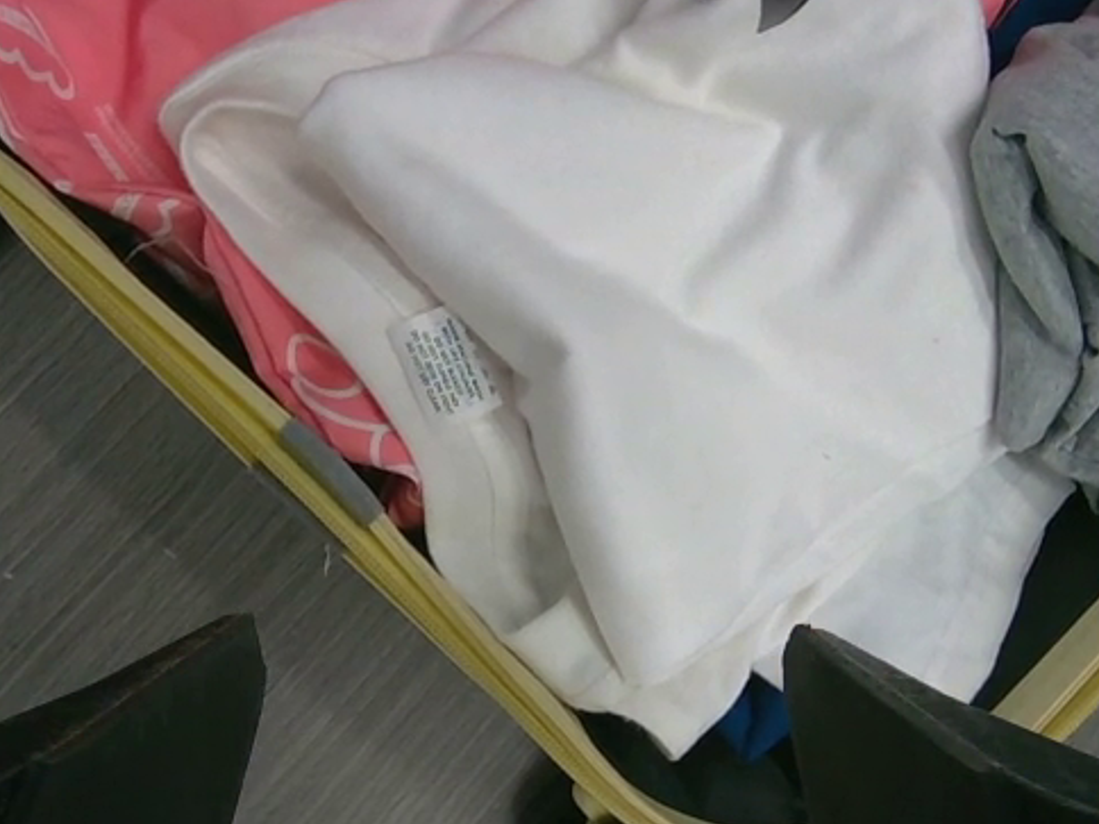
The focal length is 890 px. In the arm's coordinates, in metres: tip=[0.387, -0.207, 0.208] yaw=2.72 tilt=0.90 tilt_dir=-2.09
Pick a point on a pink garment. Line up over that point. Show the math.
Pink garment: at (71, 69)
Going straight down, the gripper lands at: (485, 608)
Gap right in the image ≈ -0.115 m
Gap up in the image ≈ 0.146 m
Image right, in the arm's axes = (cos(yaw), sin(yaw)) = (cos(2.72), sin(2.72)) = (-0.912, 0.409)
Image up, in the arm's axes = (-sin(yaw), cos(yaw)) = (-0.409, -0.912)
Move = gap right × image right + gap up × image up = -0.115 × (-0.912, 0.409) + 0.146 × (-0.409, -0.912) = (0.045, -0.180) m
Goal = tip + move = (0.387, -0.207) + (0.045, -0.180) = (0.432, -0.387) m
Distance to move = √(0.045² + (-0.180)²) = 0.186 m
Lined up already (within 0.02 m)? 0.186 ≥ 0.02, so no
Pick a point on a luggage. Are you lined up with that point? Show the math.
Luggage: at (1081, 668)
Going straight down, the gripper lands at: (485, 608)
Gap right in the image ≈ 0.168 m
Gap up in the image ≈ -0.017 m
Image right, in the arm's axes = (cos(yaw), sin(yaw)) = (cos(2.72), sin(2.72)) = (-0.912, 0.409)
Image up, in the arm's axes = (-sin(yaw), cos(yaw)) = (-0.409, -0.912)
Move = gap right × image right + gap up × image up = 0.168 × (-0.912, 0.409) + (-0.017) × (-0.409, -0.912) = (-0.146, 0.084) m
Goal = tip + move = (0.387, -0.207) + (-0.146, 0.084) = (0.241, -0.123) m
Distance to move = √((-0.146)² + 0.084²) = 0.168 m
Lined up (within 0.02 m)? 0.168 ≥ 0.02, so no
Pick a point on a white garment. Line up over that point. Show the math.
White garment: at (698, 225)
Going straight down, the gripper lands at: (485, 608)
Gap right in the image ≈ 0.055 m
Gap up in the image ≈ 0.102 m
Image right, in the arm's axes = (cos(yaw), sin(yaw)) = (cos(2.72), sin(2.72)) = (-0.912, 0.409)
Image up, in the arm's axes = (-sin(yaw), cos(yaw)) = (-0.409, -0.912)
Move = gap right × image right + gap up × image up = 0.055 × (-0.912, 0.409) + 0.102 × (-0.409, -0.912) = (-0.092, -0.071) m
Goal = tip + move = (0.387, -0.207) + (-0.092, -0.071) = (0.295, -0.278) m
Distance to move = √((-0.092)² + (-0.071)²) = 0.116 m
Lined up already (within 0.02 m)? 0.116 ≥ 0.02, so no
